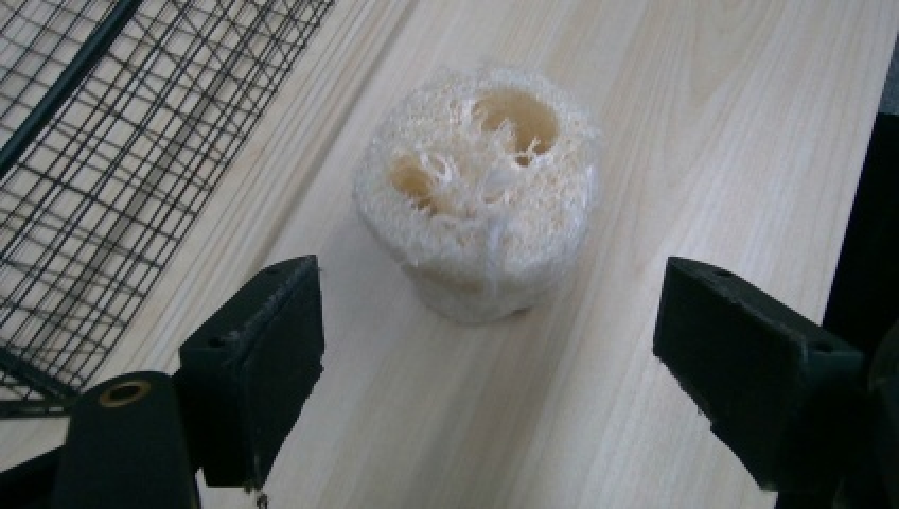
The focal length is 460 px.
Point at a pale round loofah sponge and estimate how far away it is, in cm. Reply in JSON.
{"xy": [476, 189], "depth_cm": 10.7}
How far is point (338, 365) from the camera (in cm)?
17.9
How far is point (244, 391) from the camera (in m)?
0.07
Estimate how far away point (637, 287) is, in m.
0.18
